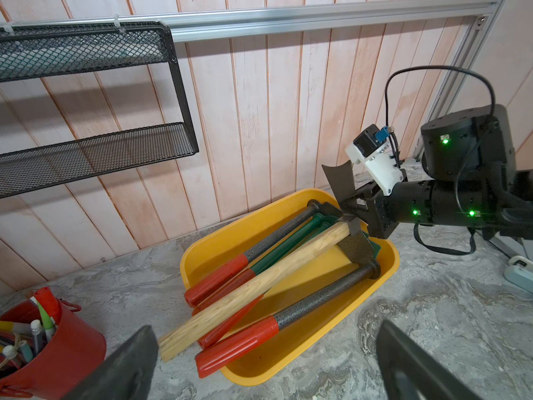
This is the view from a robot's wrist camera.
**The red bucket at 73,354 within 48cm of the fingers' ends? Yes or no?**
Yes.

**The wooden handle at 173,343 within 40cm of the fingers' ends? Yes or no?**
Yes.

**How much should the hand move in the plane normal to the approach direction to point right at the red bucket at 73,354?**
Left by 26.1cm, then down by 21.7cm.

